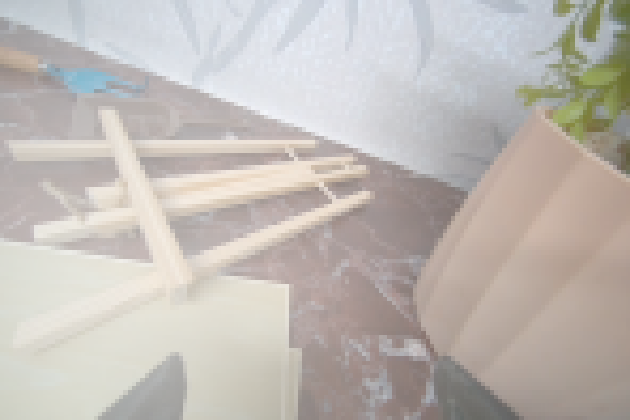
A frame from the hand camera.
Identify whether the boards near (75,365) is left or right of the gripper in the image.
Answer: left
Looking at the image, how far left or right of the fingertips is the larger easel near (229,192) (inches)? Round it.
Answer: 3 in to the left
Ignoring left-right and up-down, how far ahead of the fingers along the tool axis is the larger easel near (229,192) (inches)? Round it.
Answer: 7 in
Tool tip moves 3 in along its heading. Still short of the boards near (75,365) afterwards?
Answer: no
